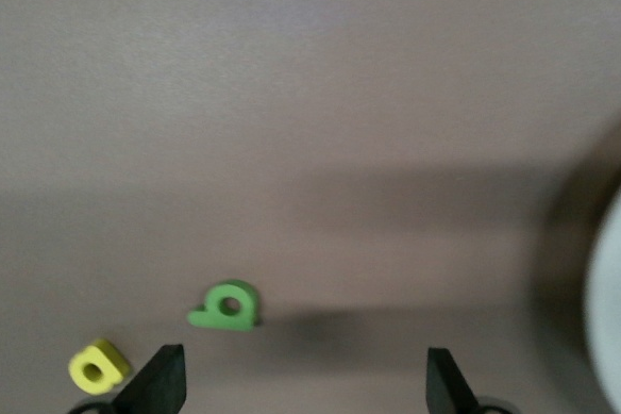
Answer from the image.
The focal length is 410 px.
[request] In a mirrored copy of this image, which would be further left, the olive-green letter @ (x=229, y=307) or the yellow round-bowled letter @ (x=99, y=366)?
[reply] the olive-green letter
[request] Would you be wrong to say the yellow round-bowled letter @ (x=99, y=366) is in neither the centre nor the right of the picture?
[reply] no
